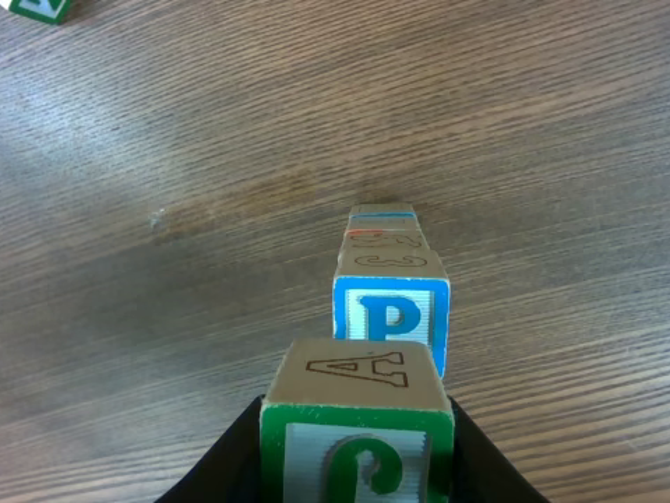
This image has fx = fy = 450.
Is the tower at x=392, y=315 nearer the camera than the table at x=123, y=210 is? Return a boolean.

true

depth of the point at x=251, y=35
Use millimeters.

about 216 mm

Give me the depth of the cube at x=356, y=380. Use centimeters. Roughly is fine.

about 8 cm

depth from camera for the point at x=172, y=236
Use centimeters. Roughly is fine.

about 25 cm

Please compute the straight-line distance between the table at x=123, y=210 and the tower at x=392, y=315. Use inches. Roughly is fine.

about 7 in

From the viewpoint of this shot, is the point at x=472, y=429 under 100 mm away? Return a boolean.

true

